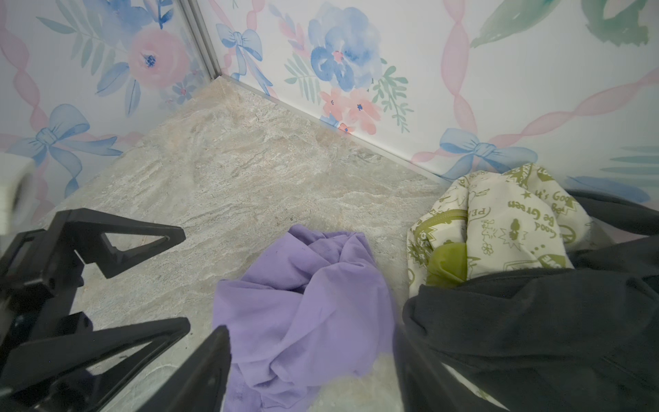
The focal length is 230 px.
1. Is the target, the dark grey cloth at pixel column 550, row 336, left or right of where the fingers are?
Should be right.
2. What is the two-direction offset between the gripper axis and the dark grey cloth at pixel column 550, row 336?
Shift 24.3 cm to the right and 12.8 cm down.
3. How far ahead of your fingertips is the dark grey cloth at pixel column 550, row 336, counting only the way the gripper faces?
About 8.8 cm, forward only.
